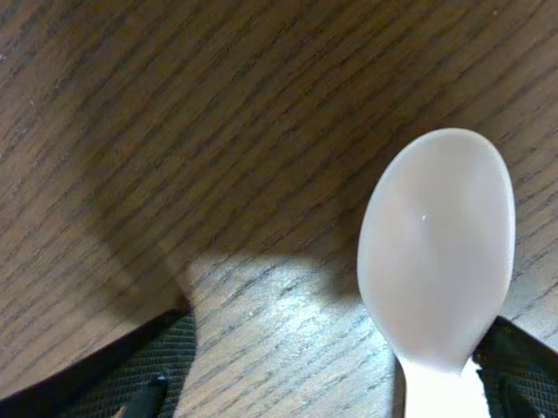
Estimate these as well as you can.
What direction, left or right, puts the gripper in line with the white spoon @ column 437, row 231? Right.
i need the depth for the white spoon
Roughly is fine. 8 cm.
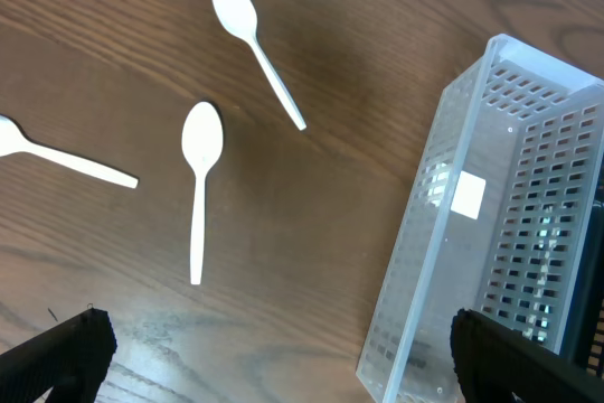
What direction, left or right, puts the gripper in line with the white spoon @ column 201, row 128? Left.
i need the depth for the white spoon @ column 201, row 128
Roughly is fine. 34 cm.
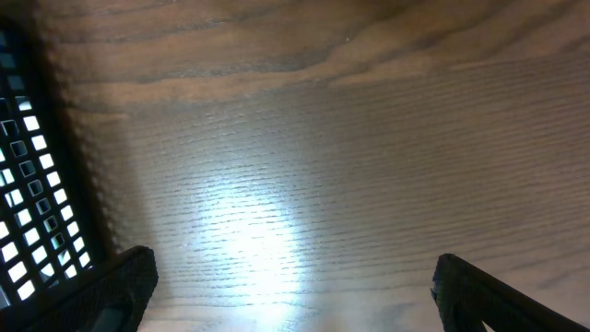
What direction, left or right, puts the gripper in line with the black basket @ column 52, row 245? Left.
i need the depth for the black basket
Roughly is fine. 18 cm.
